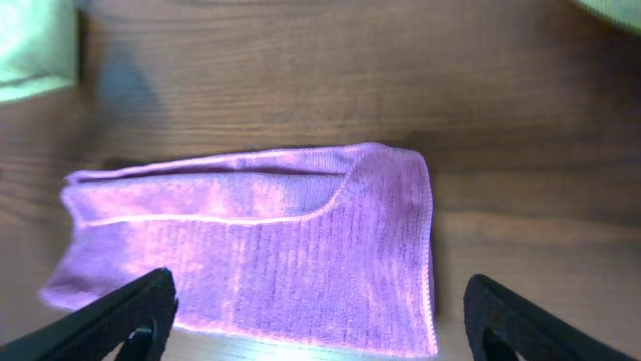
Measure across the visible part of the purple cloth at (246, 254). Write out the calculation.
True size ~ 13.2 cm
Opposite edges: (237, 334), (259, 153)
Size in the image = sqrt((259 - 237)**2 + (334 - 153)**2) = 182 px
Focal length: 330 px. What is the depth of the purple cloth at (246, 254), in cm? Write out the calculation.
Distance = focal length * true size / size in the image = 330 * 13.2 / 182 = 23.9 cm
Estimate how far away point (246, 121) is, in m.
0.273
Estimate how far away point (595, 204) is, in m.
0.193
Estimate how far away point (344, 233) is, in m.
0.222
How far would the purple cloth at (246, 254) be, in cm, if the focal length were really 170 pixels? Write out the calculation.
Distance = focal length * true size / size in the image = 170 * 13.2 / 182 = 12.3 cm
